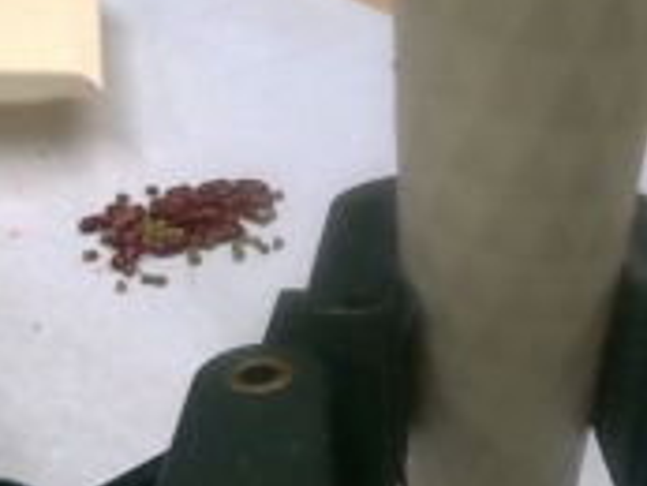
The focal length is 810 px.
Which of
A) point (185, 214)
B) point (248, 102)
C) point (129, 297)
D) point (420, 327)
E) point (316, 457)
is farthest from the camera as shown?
point (248, 102)

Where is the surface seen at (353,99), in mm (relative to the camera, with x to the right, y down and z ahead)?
(19, -82, 465)

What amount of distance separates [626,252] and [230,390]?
1.68 inches

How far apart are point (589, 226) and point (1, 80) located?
14.15 inches

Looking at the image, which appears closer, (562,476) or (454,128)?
(454,128)

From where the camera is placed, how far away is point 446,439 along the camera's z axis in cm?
9.2

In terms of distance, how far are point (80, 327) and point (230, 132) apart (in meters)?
0.152

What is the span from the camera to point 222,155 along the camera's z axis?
411 mm

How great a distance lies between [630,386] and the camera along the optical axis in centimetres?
8.0

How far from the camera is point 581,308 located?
0.080 metres

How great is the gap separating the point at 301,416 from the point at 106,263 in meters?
0.286

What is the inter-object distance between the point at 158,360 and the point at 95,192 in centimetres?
11.4

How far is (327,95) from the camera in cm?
46.9

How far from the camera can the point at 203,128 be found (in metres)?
0.431

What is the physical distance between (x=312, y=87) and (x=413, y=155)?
15.93 inches

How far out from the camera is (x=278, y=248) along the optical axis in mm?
353

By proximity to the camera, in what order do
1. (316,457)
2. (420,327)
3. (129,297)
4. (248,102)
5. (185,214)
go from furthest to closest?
(248,102)
(185,214)
(129,297)
(420,327)
(316,457)

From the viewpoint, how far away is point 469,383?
0.282 feet

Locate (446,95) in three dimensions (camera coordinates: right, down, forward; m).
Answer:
(0.011, -0.013, 0.070)

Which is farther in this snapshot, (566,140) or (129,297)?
(129,297)

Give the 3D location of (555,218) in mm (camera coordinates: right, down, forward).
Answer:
(22, -2, 73)

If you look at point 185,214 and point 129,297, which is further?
point 185,214

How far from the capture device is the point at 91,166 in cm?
39.7
